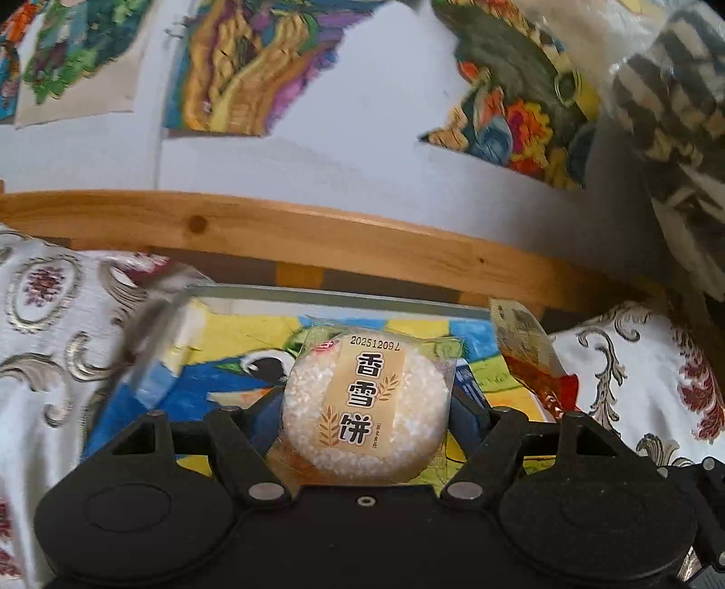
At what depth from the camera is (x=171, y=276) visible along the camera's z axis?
0.924 ft

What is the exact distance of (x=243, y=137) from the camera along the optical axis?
310 mm

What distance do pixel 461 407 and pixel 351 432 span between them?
0.043 meters

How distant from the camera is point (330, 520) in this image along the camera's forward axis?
0.054 m

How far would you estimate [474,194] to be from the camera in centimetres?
36.3

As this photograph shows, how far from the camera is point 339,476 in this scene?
0.116 m

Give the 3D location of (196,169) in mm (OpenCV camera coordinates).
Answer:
(-188, -158, 318)

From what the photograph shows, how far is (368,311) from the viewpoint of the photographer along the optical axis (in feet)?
1.104

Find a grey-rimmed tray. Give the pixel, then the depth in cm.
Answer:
(340, 297), 32.6 cm

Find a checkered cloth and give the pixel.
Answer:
[670,113]

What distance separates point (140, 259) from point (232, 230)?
94 mm

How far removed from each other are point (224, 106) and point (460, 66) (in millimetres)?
261

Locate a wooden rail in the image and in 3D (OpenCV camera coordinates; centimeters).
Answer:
[316, 236], at (-4.6, -6.9, 30.2)

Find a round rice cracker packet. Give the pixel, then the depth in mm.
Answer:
(367, 399), 132 mm

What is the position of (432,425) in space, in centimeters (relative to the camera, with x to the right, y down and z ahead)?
(2.5, 4.3, 12.3)

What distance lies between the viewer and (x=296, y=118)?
1.011 ft

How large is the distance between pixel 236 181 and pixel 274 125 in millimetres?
74

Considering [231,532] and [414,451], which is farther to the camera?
[414,451]

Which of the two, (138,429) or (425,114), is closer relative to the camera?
(138,429)

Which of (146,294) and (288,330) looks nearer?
(146,294)

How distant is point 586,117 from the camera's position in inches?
12.61
